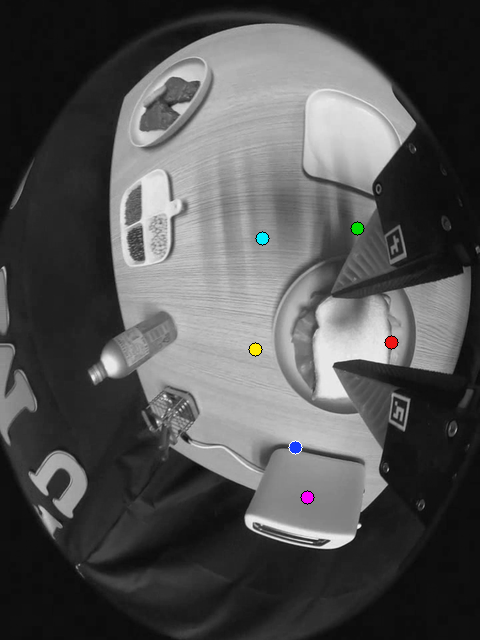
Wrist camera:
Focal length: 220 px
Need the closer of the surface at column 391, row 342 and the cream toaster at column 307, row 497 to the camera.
It looks like the surface at column 391, row 342 is nearer.
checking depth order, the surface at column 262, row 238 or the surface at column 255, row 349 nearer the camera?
the surface at column 262, row 238
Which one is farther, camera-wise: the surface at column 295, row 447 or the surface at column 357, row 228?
The more distant is the surface at column 295, row 447.
